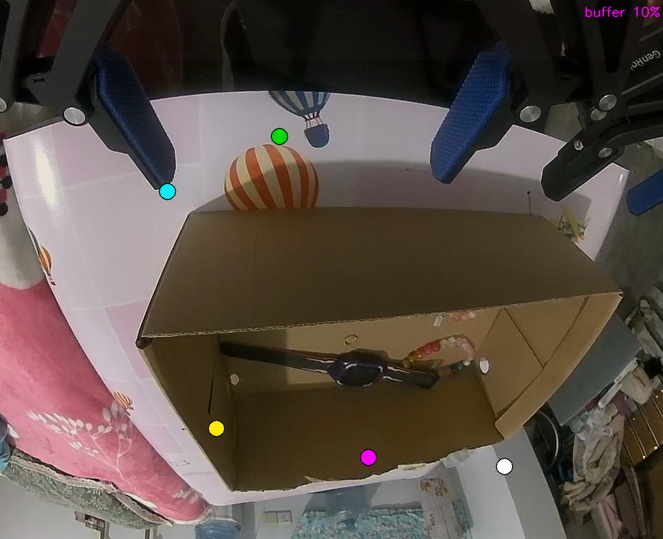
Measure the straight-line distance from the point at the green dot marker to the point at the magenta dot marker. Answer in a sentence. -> Measured point to point, the point at the green dot marker and the point at the magenta dot marker are 29.0 cm apart.
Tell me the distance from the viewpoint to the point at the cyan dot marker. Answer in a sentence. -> Measured from the camera, the point at the cyan dot marker is 18.5 cm away.
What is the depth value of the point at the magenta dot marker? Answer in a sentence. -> In this image, the depth of the point at the magenta dot marker is roughly 27.6 cm.
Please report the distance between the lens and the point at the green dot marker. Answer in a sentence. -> The point at the green dot marker has a depth from the camera of 18.2 cm.
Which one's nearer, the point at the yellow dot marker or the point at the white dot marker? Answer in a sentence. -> Of the point at the yellow dot marker and the point at the white dot marker, the lower depth value goes to the point at the yellow dot marker.
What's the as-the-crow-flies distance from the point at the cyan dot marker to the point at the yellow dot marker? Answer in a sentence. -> A string stretched from the point at the cyan dot marker to the point at the yellow dot marker would measure 17.8 cm.
